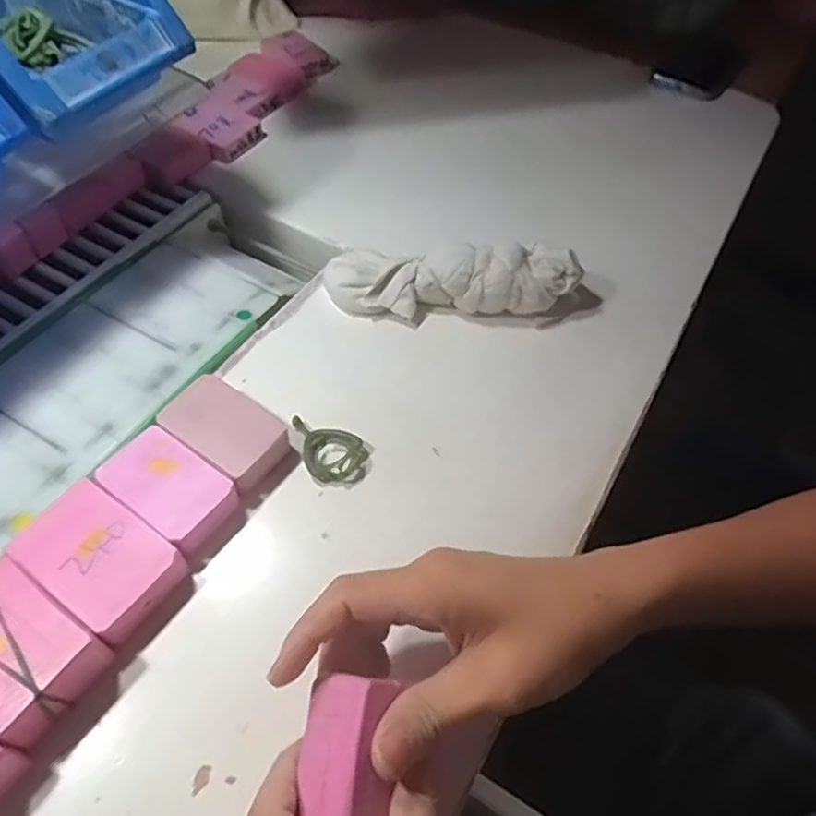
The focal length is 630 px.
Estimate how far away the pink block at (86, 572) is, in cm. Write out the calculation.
Opposite edges: (46, 510), (152, 610)
Physical span ≈ 7.7 cm
Span in pixels = sqrt((152 - 46)^2 + (610 - 510)^2) = 146 px
Depth = focal length * physical span / span in pixels = 630 * 7.7 / 146 = 33.2 cm
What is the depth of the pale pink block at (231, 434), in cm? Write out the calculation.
Opposite edges: (182, 392), (274, 467)
Physical span ≈ 7.2 cm
Span in pixels = sqrt((274 - 182)^2 + (467 - 392)^2) = 119 px
Depth = focal length * physical span / span in pixels = 630 * 7.2 / 119 = 38.1 cm
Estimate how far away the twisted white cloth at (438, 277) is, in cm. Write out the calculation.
Opposite edges: (324, 289), (583, 273)
Physical span ≈ 18.9 cm
Span in pixels = sqrt((583 - 324)^2 + (289 - 273)^2) = 259 px
Depth = focal length * physical span / span in pixels = 630 * 18.9 / 259 = 46.0 cm
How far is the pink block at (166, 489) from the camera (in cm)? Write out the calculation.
Opposite edges: (120, 449), (218, 528)
Physical span ≈ 7.2 cm
Span in pixels = sqrt((218 - 120)^2 + (528 - 449)^2) = 126 px
Depth = focal length * physical span / span in pixels = 630 * 7.2 / 126 = 36.0 cm
